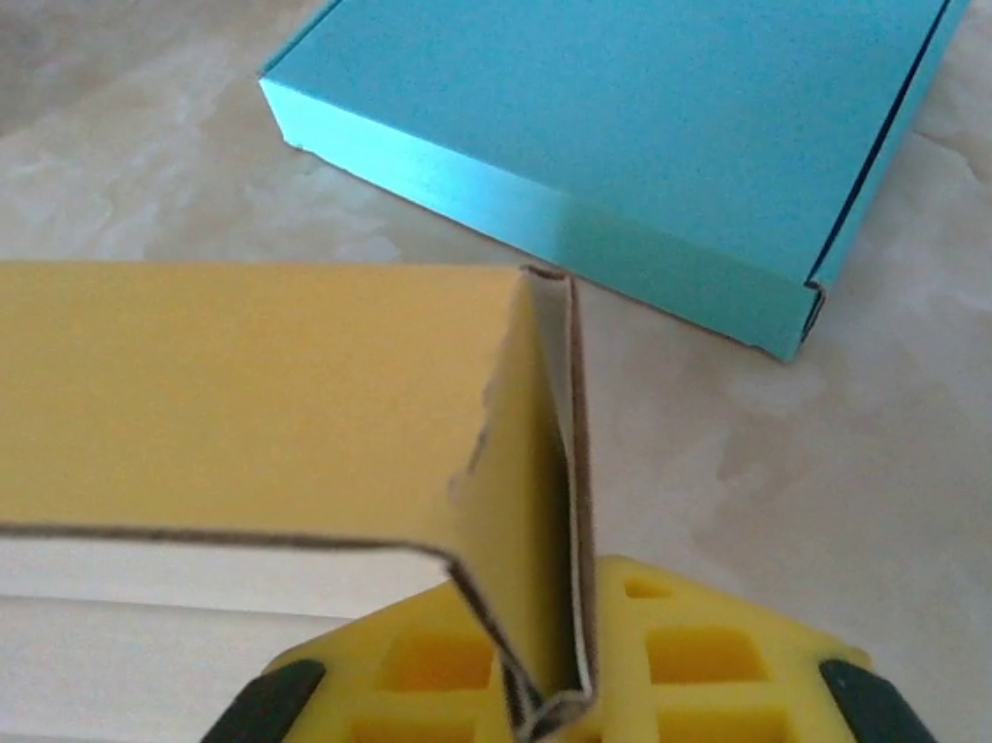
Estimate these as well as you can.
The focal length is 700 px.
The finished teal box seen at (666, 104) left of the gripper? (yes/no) No
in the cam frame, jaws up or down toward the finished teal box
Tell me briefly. Move up in the image.
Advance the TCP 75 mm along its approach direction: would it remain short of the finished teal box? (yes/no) Yes
